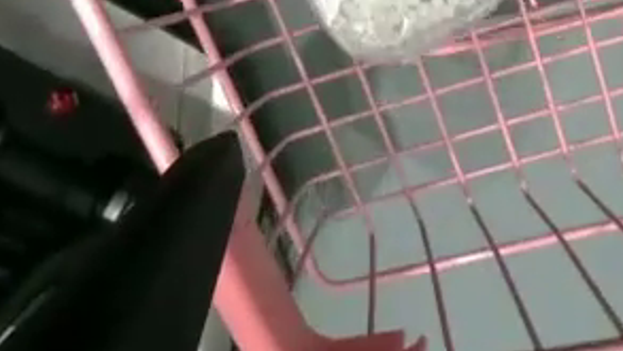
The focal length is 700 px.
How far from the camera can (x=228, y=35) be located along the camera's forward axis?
89.5 centimetres

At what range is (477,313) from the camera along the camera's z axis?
997 mm

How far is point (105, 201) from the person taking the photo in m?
0.823

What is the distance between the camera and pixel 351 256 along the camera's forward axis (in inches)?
39.32

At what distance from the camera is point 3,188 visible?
83.1cm

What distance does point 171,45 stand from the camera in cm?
76.0

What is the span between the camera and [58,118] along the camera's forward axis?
811 mm

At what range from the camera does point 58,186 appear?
0.824 meters

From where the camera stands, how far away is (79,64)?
0.769 m
